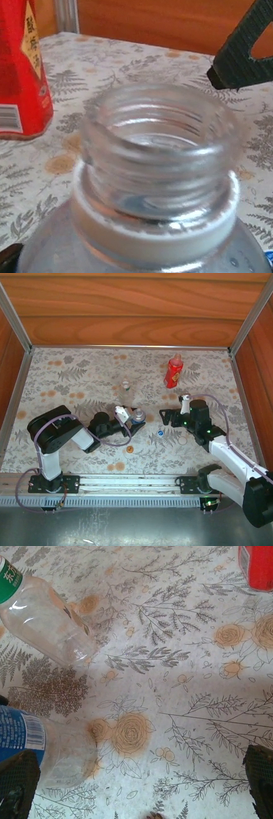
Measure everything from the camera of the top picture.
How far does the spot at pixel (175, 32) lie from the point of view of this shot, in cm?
Depth: 65.6 centimeters.
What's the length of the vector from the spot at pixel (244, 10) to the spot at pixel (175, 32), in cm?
14.2 centimeters
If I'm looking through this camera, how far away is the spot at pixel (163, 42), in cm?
It's 67.7 centimeters away.
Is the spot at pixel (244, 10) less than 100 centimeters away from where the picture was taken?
Yes.
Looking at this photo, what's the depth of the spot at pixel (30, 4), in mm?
I'd estimate 301 millimeters.
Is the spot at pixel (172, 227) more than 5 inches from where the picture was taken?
No.
